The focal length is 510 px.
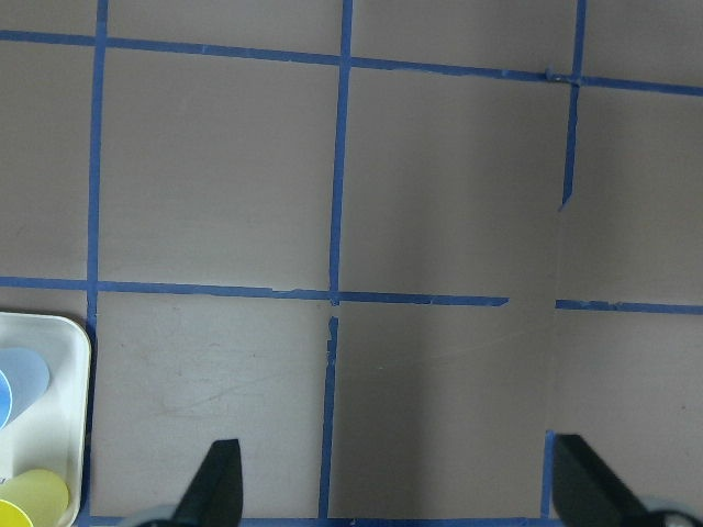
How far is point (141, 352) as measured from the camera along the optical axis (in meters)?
0.51

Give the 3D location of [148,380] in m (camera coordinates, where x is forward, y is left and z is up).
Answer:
(0.515, 0.208, -0.116)

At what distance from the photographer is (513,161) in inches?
21.17

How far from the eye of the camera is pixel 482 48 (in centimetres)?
53.0

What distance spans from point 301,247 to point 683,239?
1.367 ft

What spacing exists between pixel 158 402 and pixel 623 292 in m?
0.50

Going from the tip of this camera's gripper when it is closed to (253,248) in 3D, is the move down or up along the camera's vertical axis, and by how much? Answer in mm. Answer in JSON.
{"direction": "up", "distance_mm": 75}

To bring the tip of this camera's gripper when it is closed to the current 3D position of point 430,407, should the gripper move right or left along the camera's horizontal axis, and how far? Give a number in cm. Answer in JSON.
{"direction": "right", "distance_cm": 6.7}

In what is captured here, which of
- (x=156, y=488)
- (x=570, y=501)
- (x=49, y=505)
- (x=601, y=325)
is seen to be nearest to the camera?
(x=570, y=501)

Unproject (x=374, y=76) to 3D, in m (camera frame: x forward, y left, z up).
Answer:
(0.522, -0.020, 0.194)

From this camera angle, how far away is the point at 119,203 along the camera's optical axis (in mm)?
506

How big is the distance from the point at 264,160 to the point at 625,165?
38.5 centimetres

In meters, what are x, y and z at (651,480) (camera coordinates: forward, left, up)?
(0.564, -0.331, -0.239)

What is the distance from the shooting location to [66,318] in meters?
0.50

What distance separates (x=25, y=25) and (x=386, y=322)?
18.11 inches

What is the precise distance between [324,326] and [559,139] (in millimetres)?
317

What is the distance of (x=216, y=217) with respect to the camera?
514 mm

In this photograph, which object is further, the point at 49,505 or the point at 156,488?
the point at 156,488

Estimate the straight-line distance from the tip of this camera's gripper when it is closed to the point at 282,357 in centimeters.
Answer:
37.7

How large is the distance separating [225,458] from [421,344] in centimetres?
41.8

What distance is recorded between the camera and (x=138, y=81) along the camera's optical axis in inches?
19.79

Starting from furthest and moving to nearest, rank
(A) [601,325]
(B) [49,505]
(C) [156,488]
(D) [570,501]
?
(A) [601,325] → (C) [156,488] → (B) [49,505] → (D) [570,501]

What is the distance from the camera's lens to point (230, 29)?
508mm

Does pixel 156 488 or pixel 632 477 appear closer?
pixel 156 488

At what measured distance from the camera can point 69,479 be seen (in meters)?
0.51

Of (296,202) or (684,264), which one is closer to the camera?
(296,202)

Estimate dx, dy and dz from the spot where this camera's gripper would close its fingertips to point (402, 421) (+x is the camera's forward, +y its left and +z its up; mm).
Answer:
(378, -38, -107)
